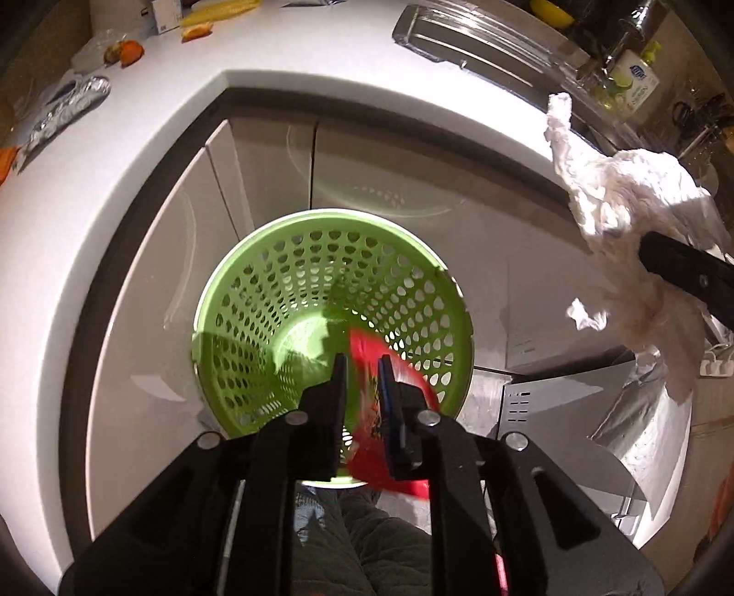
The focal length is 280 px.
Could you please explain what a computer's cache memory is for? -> Cache memory keeps frequently used data close to the processor so that it can be accessed more quickly.
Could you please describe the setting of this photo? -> It looks like a kitchen, with a pale curved countertop above light-coloured cabinets.
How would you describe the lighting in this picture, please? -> Bright and uneven, with strong shadows
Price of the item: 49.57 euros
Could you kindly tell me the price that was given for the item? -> The price given was 49.57 euros.
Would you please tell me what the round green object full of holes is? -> A plastic basket
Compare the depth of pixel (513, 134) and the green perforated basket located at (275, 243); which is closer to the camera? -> pixel (513, 134)
